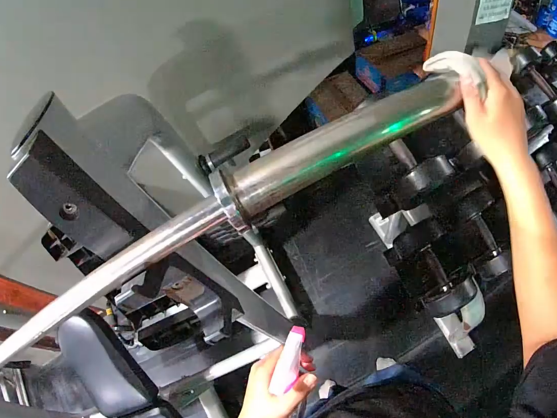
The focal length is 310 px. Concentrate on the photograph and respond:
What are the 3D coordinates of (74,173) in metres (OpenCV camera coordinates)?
(-0.196, -0.036, 0.251)

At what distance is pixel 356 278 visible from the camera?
1392 mm

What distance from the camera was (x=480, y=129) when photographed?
0.930 feet

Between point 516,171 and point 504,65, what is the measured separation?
0.479 ft

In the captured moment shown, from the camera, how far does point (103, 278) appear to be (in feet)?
0.968

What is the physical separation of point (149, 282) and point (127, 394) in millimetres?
764

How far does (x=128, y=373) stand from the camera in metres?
0.765

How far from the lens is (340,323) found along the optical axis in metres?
1.362

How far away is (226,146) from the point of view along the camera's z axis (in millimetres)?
1011

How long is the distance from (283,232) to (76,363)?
3.856 ft

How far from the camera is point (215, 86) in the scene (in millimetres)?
883

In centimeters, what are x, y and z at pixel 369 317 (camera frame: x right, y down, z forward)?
(40.3, 48.8, 130.4)

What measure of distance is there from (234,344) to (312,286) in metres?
0.471

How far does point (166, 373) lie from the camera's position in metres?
1.409

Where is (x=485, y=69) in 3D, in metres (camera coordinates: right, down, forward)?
(0.218, -0.158, 0.261)

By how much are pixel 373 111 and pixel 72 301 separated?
392mm

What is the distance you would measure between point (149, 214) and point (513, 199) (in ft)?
1.468

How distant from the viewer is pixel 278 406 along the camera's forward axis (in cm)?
32.8
